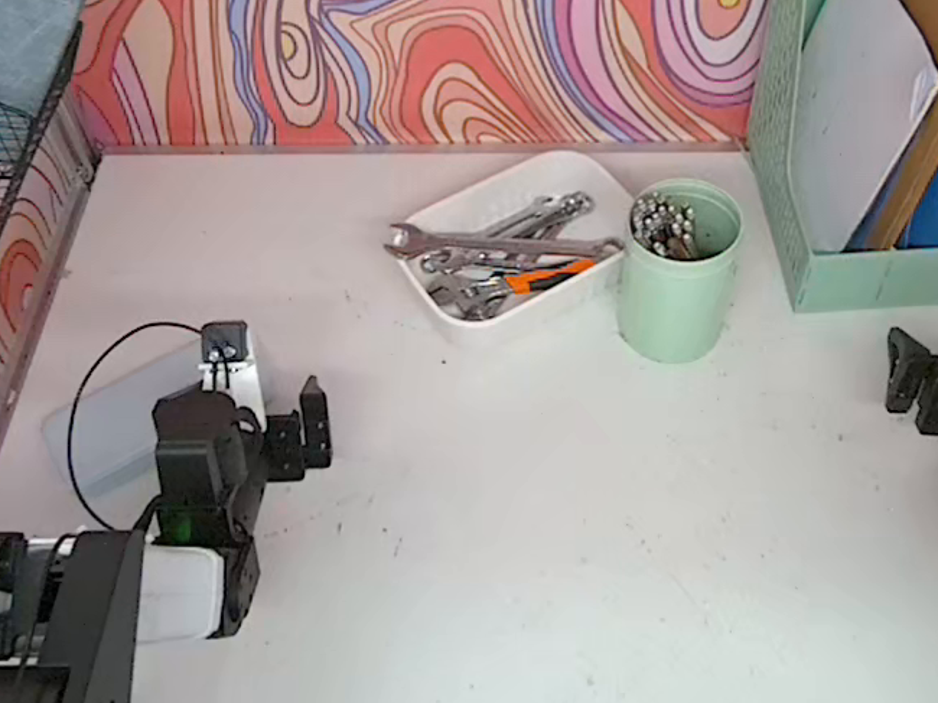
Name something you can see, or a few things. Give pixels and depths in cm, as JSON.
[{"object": "grey sponge block", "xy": [19, 33], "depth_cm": 82.5}, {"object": "white paper folder", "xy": [870, 77], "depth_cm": 97.1}]
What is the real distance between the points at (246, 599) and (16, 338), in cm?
53.9
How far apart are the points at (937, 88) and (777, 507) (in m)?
0.392
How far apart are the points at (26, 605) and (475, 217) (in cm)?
66.1
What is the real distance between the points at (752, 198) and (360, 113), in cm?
46.0
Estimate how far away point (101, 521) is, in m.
0.717
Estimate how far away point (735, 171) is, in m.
1.208
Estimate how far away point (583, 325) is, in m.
1.070
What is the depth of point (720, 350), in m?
1.060
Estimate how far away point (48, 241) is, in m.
1.197
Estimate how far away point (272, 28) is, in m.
1.144
